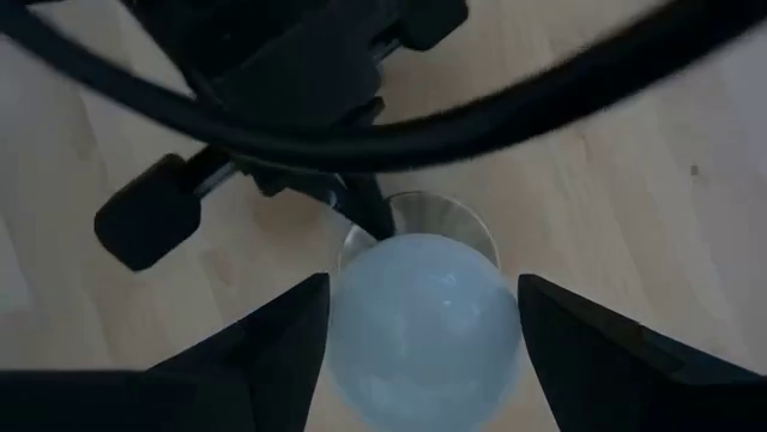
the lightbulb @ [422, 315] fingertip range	8 millimeters
